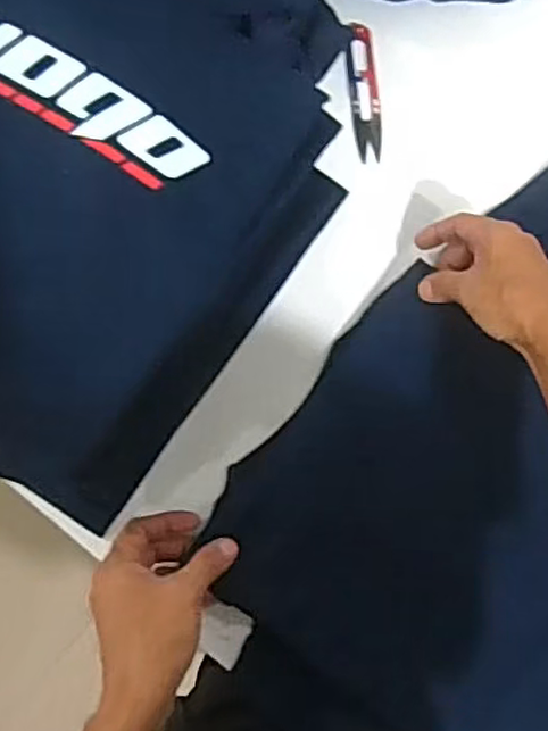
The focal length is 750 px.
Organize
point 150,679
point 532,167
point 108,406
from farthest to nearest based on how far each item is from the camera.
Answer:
point 532,167
point 108,406
point 150,679

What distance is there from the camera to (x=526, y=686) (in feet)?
1.848

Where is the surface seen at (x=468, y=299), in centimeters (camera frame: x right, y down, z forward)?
(14.2, -4.8, 52.8)

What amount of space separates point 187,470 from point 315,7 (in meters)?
0.391

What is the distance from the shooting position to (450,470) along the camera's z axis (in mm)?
607

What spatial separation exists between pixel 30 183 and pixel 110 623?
29.4cm

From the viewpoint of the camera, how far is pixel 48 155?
0.506 metres

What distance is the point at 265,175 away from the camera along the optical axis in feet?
1.917

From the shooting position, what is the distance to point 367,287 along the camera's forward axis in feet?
2.000

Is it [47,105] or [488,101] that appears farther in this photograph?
[488,101]

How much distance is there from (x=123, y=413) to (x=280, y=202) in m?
0.205

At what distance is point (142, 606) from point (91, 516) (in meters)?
0.107

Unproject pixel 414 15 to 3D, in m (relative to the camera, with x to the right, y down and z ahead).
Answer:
(0.124, -0.307, 0.637)

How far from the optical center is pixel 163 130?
0.506 m

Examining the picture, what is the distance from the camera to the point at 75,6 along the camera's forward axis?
0.569 meters

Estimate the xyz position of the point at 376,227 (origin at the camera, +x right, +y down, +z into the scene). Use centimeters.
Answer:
(8.8, -11.6, 61.7)

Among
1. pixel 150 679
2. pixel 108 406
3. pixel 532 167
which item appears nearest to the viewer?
pixel 150 679

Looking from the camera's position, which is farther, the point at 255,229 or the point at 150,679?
the point at 255,229

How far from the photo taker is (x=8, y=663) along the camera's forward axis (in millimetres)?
1553

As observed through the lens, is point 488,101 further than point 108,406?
Yes

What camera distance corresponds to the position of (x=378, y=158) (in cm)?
62.6

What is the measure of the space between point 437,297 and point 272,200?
0.152 meters

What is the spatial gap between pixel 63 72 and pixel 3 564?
4.180 ft
